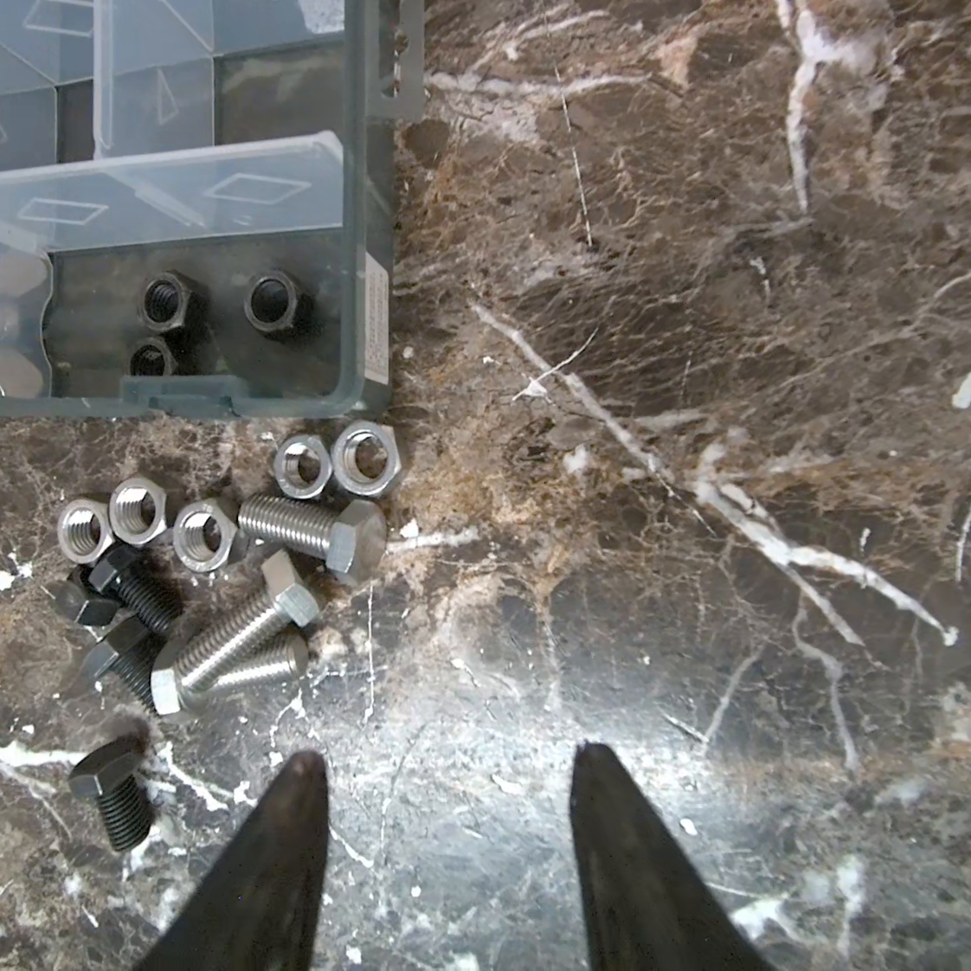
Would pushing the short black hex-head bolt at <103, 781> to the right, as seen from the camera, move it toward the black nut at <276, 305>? yes
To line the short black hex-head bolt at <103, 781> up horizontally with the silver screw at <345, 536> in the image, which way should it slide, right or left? right
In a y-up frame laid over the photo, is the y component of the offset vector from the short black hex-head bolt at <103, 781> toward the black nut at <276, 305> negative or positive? positive
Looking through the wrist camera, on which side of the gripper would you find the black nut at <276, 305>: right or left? left
